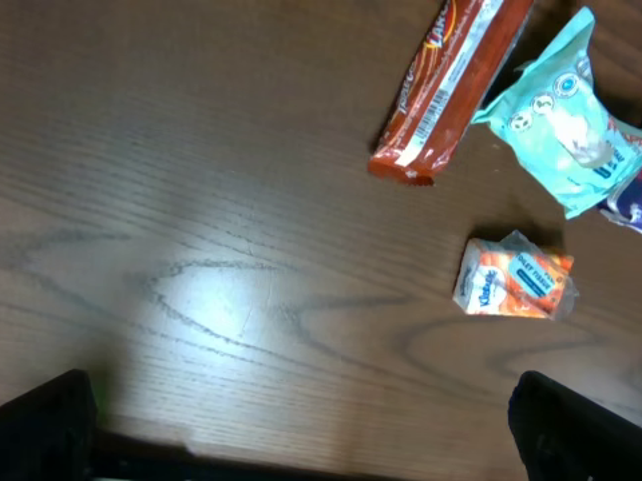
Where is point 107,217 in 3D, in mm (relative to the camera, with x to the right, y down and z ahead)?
(-144, -16, 286)

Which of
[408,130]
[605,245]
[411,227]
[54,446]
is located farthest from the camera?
[605,245]

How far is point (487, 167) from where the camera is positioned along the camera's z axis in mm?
316

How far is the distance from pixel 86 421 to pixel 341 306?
259 mm

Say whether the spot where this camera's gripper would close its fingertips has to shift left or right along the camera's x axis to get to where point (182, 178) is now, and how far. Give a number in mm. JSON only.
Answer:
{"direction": "left", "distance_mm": 87}

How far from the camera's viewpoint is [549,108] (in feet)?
0.858

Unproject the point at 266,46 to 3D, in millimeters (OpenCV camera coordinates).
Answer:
(-33, -118, 261)

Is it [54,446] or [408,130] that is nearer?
[54,446]

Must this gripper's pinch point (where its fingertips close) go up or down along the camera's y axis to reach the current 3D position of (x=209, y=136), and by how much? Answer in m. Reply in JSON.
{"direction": "up", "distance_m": 0.101}

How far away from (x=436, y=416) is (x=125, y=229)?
31.7 cm

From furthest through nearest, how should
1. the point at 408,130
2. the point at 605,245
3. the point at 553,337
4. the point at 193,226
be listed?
1. the point at 553,337
2. the point at 605,245
3. the point at 193,226
4. the point at 408,130

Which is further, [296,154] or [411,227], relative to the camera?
[411,227]

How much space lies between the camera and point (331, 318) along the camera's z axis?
0.346m

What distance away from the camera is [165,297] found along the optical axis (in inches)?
12.42

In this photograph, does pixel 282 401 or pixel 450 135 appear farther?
pixel 282 401

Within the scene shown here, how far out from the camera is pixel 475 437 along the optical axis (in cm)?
42.6

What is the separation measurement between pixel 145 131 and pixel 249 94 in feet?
0.230

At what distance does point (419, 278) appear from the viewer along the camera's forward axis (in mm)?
343

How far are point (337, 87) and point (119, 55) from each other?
0.133 metres

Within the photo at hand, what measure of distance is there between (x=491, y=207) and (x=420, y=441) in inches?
9.26

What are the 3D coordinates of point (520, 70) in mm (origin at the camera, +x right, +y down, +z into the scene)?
(117, -100, 259)

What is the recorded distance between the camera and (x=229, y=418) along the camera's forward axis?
369 mm

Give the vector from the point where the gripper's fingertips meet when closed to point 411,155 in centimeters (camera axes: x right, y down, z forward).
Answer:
(6.3, -8.8, 18.5)

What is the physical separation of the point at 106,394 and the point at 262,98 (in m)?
0.263

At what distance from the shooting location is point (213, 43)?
256mm

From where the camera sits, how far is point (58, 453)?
0.269 feet

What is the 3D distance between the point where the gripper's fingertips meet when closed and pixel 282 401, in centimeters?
29.6
